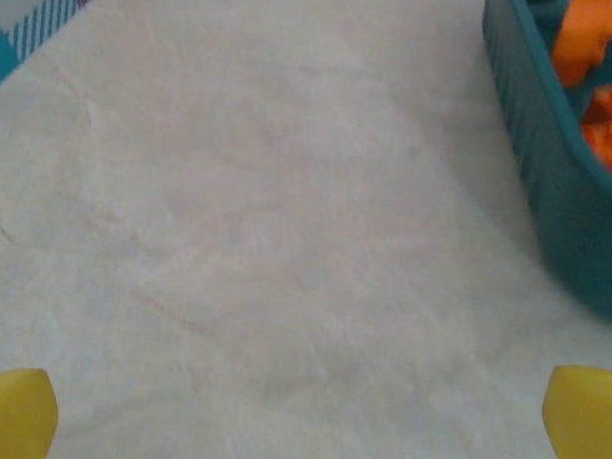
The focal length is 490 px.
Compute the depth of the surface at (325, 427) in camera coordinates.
About 160 millimeters.
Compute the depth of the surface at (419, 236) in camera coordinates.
About 203 millimeters.
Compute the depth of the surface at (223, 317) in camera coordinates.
About 186 millimeters.
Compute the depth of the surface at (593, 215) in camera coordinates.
About 141 millimeters.
